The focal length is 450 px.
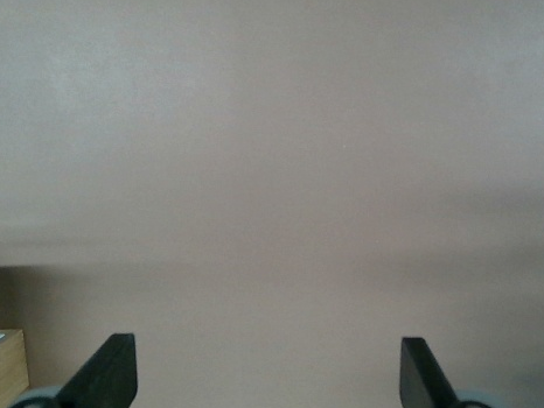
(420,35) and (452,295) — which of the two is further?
(452,295)

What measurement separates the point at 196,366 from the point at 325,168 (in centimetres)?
29.2

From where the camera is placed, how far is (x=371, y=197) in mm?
512

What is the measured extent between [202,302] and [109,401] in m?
0.425

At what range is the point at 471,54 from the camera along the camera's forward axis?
47.2 centimetres

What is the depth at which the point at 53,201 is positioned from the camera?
54.7cm

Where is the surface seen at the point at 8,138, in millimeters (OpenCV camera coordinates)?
(-304, -77, 537)

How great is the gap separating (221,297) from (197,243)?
72 mm

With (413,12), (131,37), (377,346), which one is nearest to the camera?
(413,12)

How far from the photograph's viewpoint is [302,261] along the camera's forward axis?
534 mm

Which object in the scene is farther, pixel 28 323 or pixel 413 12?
pixel 28 323

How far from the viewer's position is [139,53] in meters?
0.504

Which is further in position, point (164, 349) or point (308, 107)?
point (164, 349)

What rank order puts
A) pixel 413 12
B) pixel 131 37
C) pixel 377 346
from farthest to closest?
pixel 377 346
pixel 131 37
pixel 413 12

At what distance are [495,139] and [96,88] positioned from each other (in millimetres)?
453

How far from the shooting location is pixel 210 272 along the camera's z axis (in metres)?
0.547

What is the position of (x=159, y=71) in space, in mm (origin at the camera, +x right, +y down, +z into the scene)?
(-125, -148, 506)

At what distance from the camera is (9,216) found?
1.821ft

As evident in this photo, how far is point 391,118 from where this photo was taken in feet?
1.617

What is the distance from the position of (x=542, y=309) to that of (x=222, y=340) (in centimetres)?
38.5

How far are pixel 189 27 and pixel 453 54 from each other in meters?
0.291

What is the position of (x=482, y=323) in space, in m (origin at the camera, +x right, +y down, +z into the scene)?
(0.252, 0.143, 0.529)

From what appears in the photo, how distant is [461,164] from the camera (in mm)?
496
